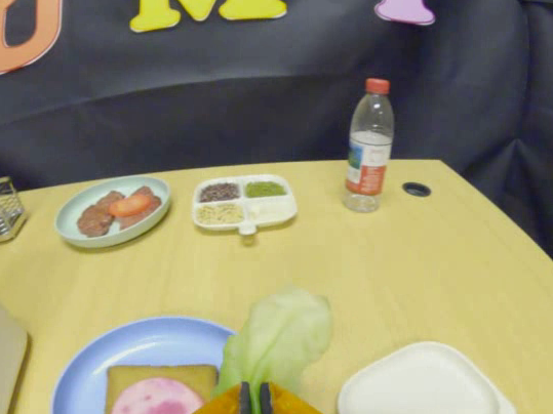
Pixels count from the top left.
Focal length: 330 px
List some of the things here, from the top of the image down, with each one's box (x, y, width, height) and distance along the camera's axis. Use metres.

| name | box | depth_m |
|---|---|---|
| clear plastic bottle | [343, 78, 51, 134] | 0.425 |
| white divided tray | [192, 174, 106, 61] | 0.502 |
| light green plate | [54, 176, 116, 73] | 0.500 |
| cooked meat piece | [77, 204, 37, 33] | 0.493 |

